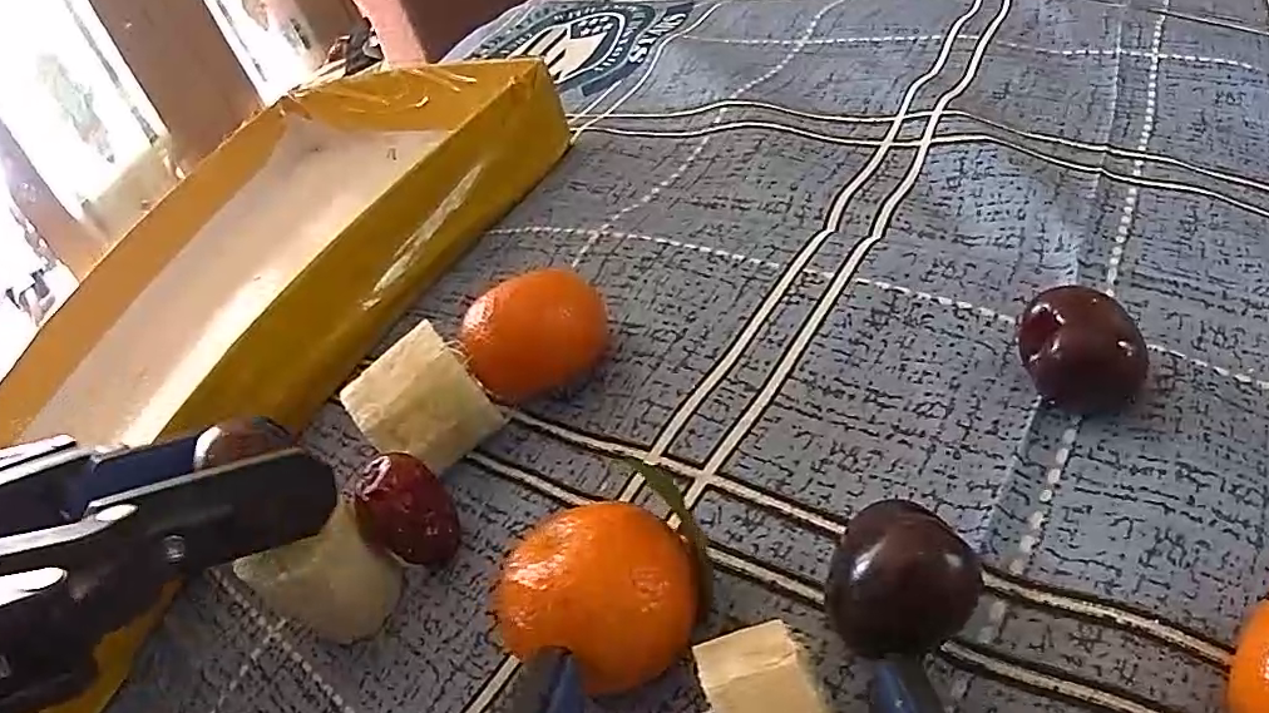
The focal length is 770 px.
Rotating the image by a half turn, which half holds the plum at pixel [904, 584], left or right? left
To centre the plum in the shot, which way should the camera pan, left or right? right
